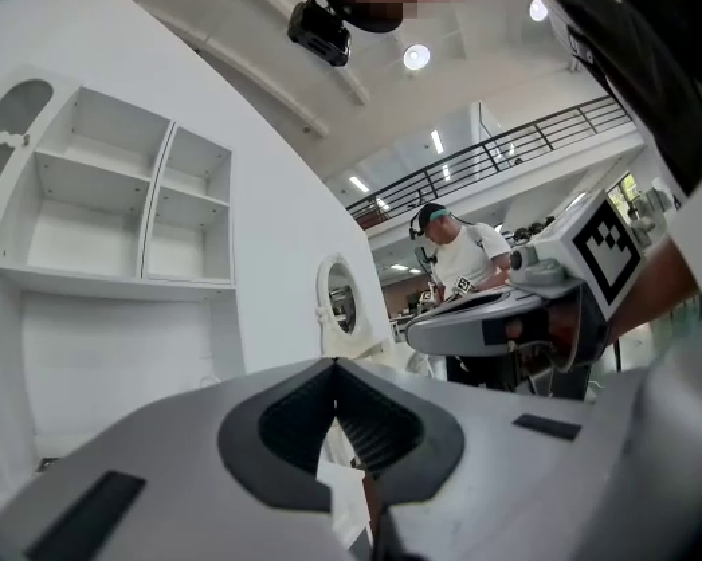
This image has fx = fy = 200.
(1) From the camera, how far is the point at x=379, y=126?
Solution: roughly 12.9 feet
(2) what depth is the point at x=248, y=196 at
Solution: roughly 3.4 feet
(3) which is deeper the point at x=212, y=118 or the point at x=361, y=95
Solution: the point at x=361, y=95
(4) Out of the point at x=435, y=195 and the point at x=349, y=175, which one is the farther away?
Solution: the point at x=349, y=175
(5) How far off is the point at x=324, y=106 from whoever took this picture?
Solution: roughly 11.6 feet
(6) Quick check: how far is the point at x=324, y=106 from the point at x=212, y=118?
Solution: roughly 12.8 feet
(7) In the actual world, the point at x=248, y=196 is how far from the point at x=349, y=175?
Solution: roughly 14.9 feet
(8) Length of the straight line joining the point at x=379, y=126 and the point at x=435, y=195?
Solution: roughly 6.8 feet
